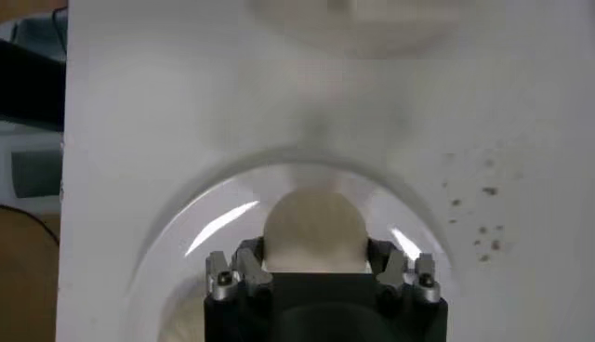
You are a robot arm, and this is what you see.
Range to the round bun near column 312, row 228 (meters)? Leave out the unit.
0.224

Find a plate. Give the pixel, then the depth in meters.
column 186, row 242, 0.293 m

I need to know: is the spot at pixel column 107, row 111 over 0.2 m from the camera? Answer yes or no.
Yes

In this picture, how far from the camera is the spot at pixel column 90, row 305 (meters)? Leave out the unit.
0.296

